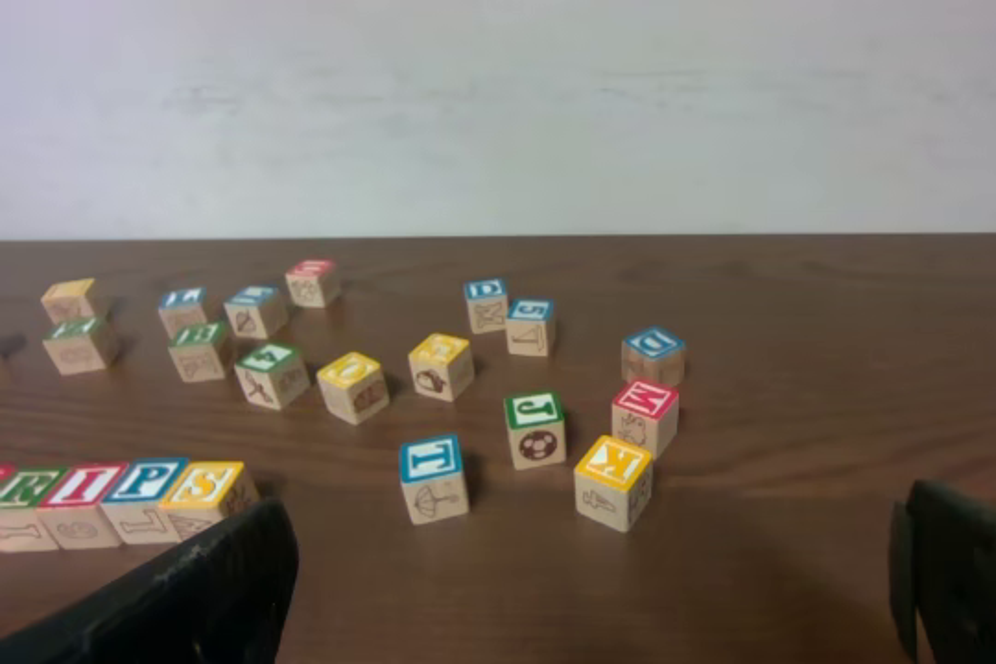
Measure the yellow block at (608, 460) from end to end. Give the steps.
Actual size: about 2.9 cm
Edges: (588, 452), (641, 474)
Size in the image = sqrt((641 - 588)^2 + (474 - 452)^2) = 57 px
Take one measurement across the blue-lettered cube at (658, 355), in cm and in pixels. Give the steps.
Actual size: about 4.0 cm
Edges: (622, 355), (685, 355)
Size in the image = 685 - 622 = 63 px
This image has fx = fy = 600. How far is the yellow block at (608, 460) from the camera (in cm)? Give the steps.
Distance = focal length * actual size / size in the image = 600 * 2.9 / 57 = 30.5 cm
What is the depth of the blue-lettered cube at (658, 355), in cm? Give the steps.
Distance = focal length * actual size / size in the image = 600 * 4.0 / 63 = 38.1 cm
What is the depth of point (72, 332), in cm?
42.6
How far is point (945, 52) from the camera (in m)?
0.525
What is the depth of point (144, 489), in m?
0.292
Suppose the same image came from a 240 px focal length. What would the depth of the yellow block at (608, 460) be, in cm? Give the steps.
Distance = focal length * actual size / size in the image = 240 * 2.9 / 57 = 12.2 cm
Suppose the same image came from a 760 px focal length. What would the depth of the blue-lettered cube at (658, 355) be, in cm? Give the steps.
Distance = focal length * actual size / size in the image = 760 * 4.0 / 63 = 48.3 cm
